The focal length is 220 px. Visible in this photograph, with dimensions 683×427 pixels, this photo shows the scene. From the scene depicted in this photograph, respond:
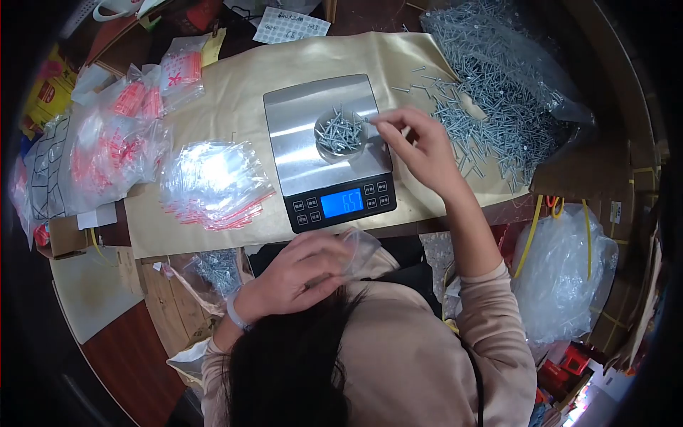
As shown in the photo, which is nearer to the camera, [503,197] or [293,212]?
[293,212]

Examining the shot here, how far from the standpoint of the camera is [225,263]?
0.504 m

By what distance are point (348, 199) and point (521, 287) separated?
0.530 meters

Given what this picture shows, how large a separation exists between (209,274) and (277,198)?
360mm

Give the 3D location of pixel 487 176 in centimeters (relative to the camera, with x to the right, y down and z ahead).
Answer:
(28.4, -6.9, 35.5)

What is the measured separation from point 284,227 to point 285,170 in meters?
0.093

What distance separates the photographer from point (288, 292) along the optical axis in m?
0.205

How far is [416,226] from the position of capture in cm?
35.6

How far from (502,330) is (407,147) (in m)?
0.256

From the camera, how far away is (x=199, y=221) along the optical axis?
0.308 metres

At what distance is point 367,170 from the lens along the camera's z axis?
0.302 metres

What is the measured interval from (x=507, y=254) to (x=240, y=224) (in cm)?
74.7

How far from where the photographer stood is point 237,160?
1.016 feet

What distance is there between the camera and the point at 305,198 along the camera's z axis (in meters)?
0.313

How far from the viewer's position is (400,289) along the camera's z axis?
1.062 ft

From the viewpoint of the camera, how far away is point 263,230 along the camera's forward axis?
0.331 m

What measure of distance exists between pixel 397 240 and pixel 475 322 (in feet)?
0.716

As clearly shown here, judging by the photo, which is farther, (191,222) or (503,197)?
(503,197)

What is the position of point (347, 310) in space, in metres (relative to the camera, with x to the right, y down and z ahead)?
(0.005, 0.117, 0.243)

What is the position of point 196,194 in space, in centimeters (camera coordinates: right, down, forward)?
(-24.1, -2.9, 30.2)
